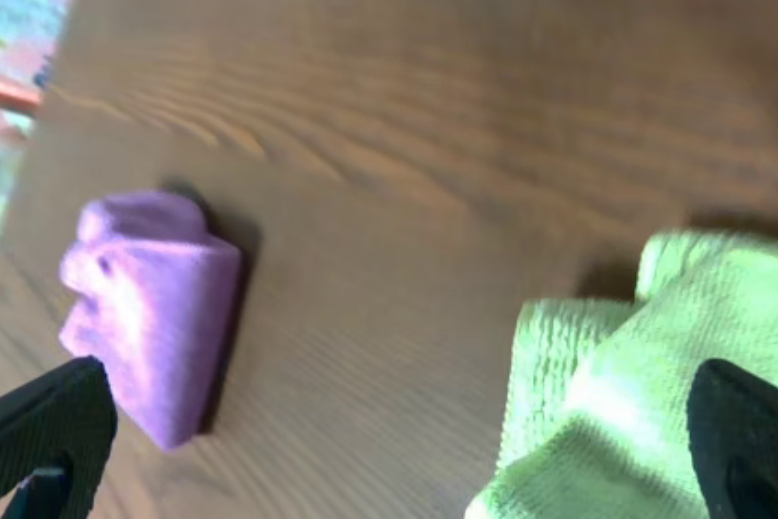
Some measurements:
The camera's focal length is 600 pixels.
Is the purple cloth seen at (x=149, y=269) positioned less than 20 inches from the arm's fingertips? Yes
